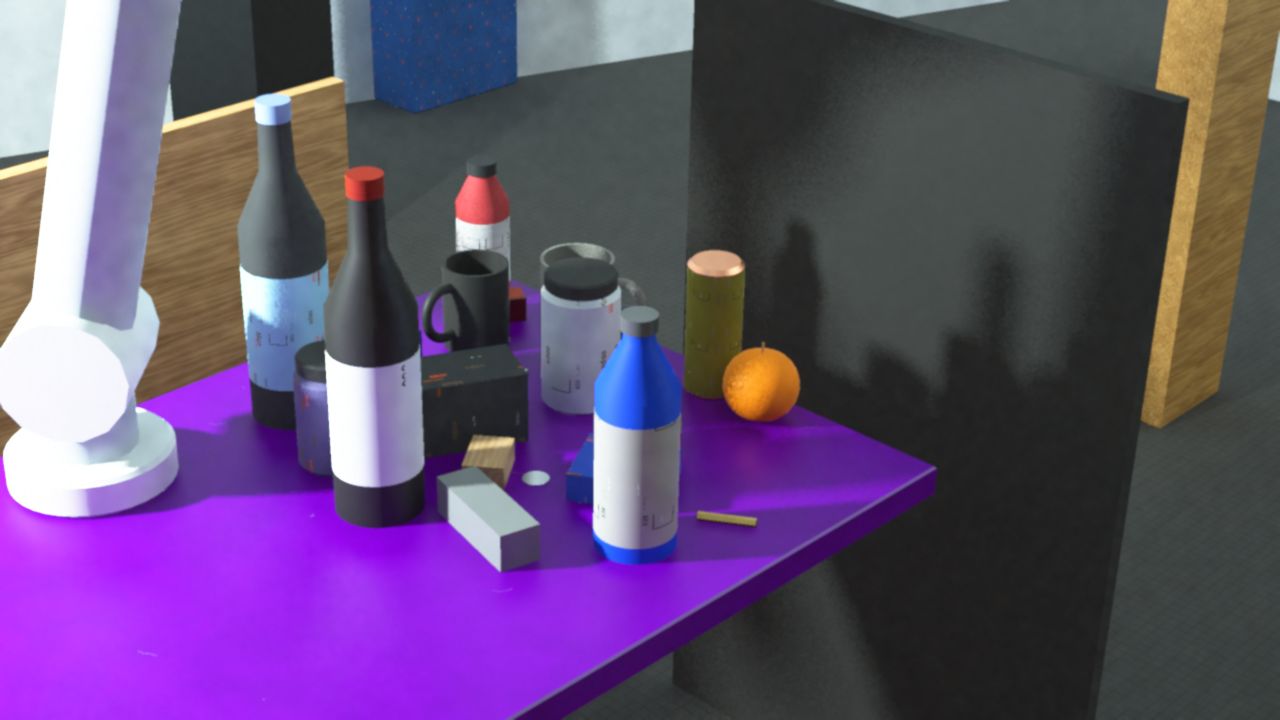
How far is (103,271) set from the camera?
1580 mm

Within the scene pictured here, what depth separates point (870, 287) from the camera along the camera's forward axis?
2.18 metres

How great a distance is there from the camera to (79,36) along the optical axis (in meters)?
1.50

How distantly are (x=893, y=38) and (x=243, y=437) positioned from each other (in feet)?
2.58

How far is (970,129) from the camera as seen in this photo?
6.619ft

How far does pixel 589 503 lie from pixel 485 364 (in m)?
0.17

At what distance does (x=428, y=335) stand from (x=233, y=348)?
1.333ft

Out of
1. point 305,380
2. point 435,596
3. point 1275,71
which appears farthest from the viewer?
point 1275,71

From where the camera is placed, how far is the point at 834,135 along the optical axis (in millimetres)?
2148

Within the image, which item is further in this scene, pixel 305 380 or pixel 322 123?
pixel 322 123

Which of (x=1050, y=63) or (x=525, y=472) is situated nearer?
(x=525, y=472)

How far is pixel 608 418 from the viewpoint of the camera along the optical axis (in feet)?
5.09

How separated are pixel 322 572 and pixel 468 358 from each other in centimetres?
27.4

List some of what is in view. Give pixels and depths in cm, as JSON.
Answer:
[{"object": "block", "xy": [491, 457], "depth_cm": 170.9}, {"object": "bottle", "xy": [279, 267], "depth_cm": 171.7}]

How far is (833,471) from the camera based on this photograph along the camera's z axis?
1.74 m

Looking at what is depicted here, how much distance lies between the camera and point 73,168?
153.8 centimetres

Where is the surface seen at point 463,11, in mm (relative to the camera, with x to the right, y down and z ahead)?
(-412, -813, 4611)

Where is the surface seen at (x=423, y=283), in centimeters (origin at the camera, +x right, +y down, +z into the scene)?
(-41.4, -14.6, 377.9)
